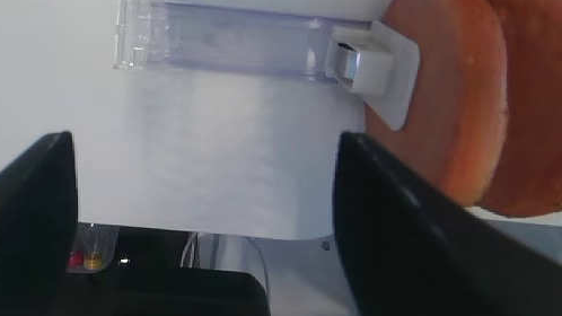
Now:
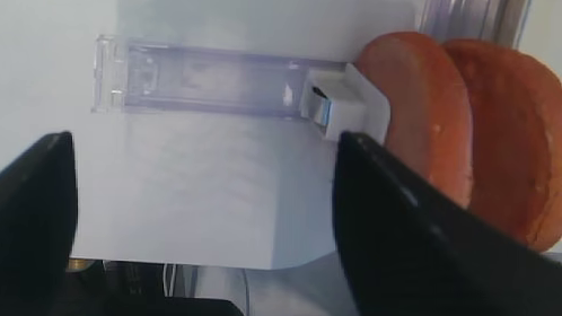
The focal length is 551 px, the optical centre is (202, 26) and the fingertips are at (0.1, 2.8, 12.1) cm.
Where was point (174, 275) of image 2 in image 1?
[193, 246]
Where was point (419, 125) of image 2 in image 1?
[451, 62]
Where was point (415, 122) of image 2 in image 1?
[447, 59]
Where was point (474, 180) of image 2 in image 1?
[510, 116]
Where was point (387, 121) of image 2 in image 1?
[417, 66]
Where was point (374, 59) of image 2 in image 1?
[402, 8]
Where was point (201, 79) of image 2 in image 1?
[223, 38]
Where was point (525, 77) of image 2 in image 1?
[558, 17]
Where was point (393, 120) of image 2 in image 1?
[423, 63]
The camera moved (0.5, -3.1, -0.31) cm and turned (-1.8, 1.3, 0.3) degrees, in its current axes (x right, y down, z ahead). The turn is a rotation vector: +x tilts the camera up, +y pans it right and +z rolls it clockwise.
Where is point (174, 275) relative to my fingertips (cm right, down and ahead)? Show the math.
Match in image 1: (193, 246)
Lens distortion: small
Without the rotation = (193, 246) rotated by (1.8, -1.3, -0.3) degrees = (182, 226)
Disparity in y = 226 - 275 = -49 px
Pixels from centre = 226 - 26 = 200 px
Depth = (focal length × move down - pixels from centre × move ahead) / disparity = (551 × (-3.1) - 200 × (-0.31)) / (-49) = (-1708.1 - (-62)) / (-49) = -1646.1 / (-49) = 33.6 cm
Right of the camera = (x - centre x) × depth / focal length = (174 - 202) × 33.6 / 551 = -1.7 cm
Down from the camera = (y - centre y) × depth / focal length = (275 - 26) × 33.6 / 551 = 15.2 cm
Offset = (right, down, depth) - fingertips = (-1.7, 15.2, 33.6) - (0.1, 2.8, 12.1) = (-1.8, 12.4, 21.5) cm
Would closing now pinch that exact spot? no
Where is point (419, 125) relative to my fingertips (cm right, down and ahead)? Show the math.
Match in image 1: (451, 62)
Lens distortion: small
Without the rotation = (451, 62) rotated by (1.8, -1.3, -0.3) degrees = (436, 43)
Disparity in y = 43 - 125 = -82 px
Pixels from centre = 43 - 26 = 17 px
Depth = (focal length × move down - pixels from centre × move ahead) / disparity = (551 × (-3.1) - 17 × (-0.31)) / (-82) = (-1708.1 - (-5.27)) / (-82) = -1702.83 / (-82) = 20.8 cm
Right of the camera = (x - centre x) × depth / focal length = (419 - 202) × 20.8 / 551 = 8.2 cm
Down from the camera = (y - centre y) × depth / focal length = (125 - 26) × 20.8 / 551 = 3.7 cm
Offset = (right, down, depth) - fingertips = (8.2, 3.7, 20.8) - (0.1, 2.8, 12.1) = (8.1, 0.9, 8.7) cm
Would closing now pinch that exact spot? no
